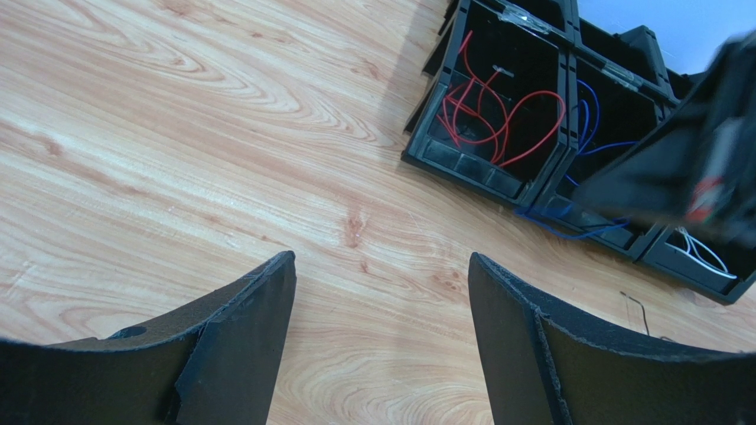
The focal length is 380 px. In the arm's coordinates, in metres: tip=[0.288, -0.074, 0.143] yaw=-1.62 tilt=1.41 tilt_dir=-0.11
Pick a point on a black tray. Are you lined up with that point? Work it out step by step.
Black tray: at (471, 168)
Spot straight below the gripper: (314, 336)
Offset right in the picture ≈ 0.108 m
Offset up in the picture ≈ 0.136 m
Picture right, in the arm's axes = (cos(yaw), sin(yaw)) = (cos(-1.62), sin(-1.62)) = (-0.049, -0.999)
Picture up, in the arm's axes = (-sin(yaw), cos(yaw)) = (0.999, -0.049)
Move = offset right × picture right + offset up × picture up = 0.108 × (-0.049, -0.999) + 0.136 × (0.999, -0.049) = (0.131, -0.115) m
New position = tip + move = (0.288, -0.074) + (0.131, -0.115) = (0.419, -0.189) m
Length of the move = √(0.131² + (-0.115)²) = 0.174 m
Lined up (within 0.02 m)? 0.174 ≥ 0.02, so no
